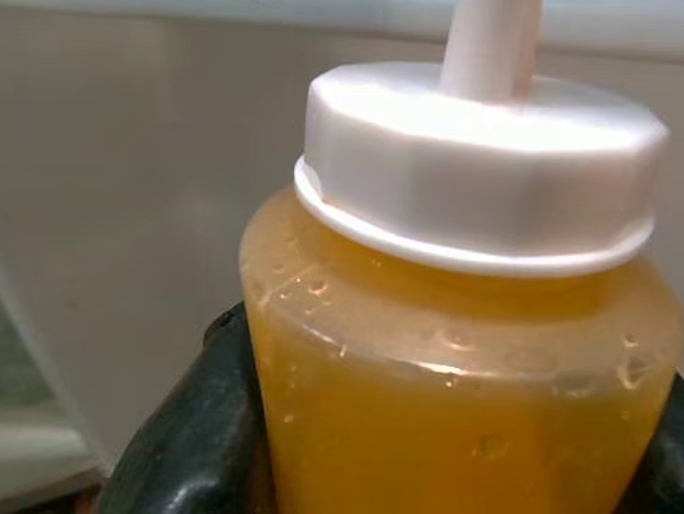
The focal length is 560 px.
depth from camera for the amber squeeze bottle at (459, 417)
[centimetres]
5.1
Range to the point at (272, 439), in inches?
2.4
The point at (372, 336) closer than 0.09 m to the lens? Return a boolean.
true
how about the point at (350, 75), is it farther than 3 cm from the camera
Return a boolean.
true
